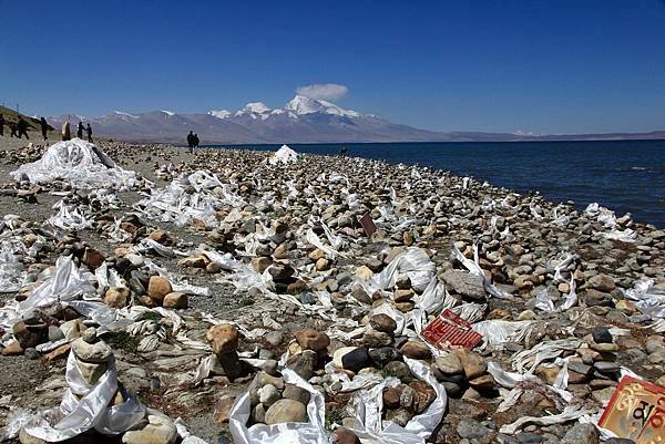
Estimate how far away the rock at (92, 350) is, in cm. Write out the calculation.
Edge pixels: (70, 348), (113, 353)
Physical size ≈ 30.2 cm
Apparent size = √((113 - 70)² + (353 - 348)²) = 43 px
Focal length ≈ 480 px
Depth = focal length × physical size / apparent size = 480 × 30.2 / 43 = 337.1 cm
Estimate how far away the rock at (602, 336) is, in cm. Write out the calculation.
Edge pixels: (591, 335), (612, 335)
Physical size ≈ 22.1 cm
Apparent size = 612 - 591 = 21 px
Depth = focal length × physical size / apparent size = 480 × 22.1 / 21 = 505.1 cm
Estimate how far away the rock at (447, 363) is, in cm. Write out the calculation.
Edge pixels: (434, 365), (462, 365)
Physical size ≈ 24.9 cm
Apparent size = 462 - 434 = 28 px
Depth = focal length × physical size / apparent size = 480 × 24.9 / 28 = 426.9 cm
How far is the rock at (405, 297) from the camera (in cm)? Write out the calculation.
Edge pixels: (393, 295), (413, 295)
Physical size ≈ 27.4 cm
Apparent size = 413 - 393 = 20 px
Depth = focal length × physical size / apparent size = 480 × 27.4 / 20 = 657.6 cm
